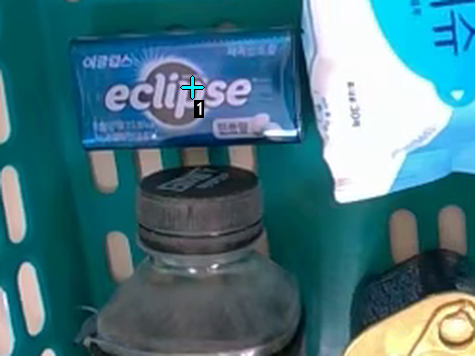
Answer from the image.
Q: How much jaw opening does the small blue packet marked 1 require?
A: 3.7 centimeters
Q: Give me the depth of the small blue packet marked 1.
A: 24.6 centimeters
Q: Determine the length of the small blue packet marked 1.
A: 7.5 centimeters
